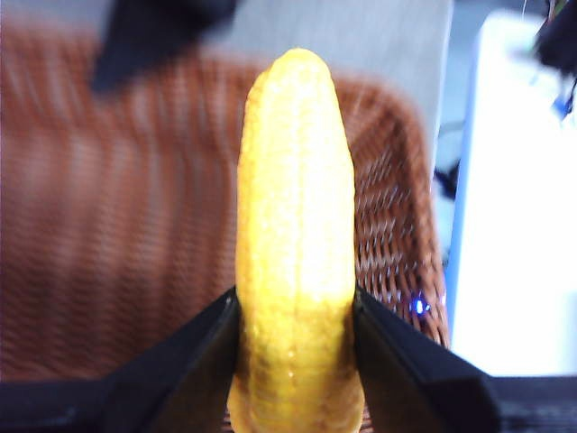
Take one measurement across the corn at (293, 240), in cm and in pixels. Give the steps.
Real size ~ 3.4 cm
Endpoints: (236, 240), (354, 240)
Size in pixels = 354 - 236 = 118 px
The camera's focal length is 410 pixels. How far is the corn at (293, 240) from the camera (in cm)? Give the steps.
Distance = focal length * real size / size in pixels = 410 * 3.4 / 118 = 11.8 cm
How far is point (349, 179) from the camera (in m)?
0.119
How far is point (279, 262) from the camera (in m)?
0.108
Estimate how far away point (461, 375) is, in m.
0.079
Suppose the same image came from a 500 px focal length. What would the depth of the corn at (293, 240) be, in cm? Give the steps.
Distance = focal length * real size / size in pixels = 500 * 3.4 / 118 = 14.4 cm
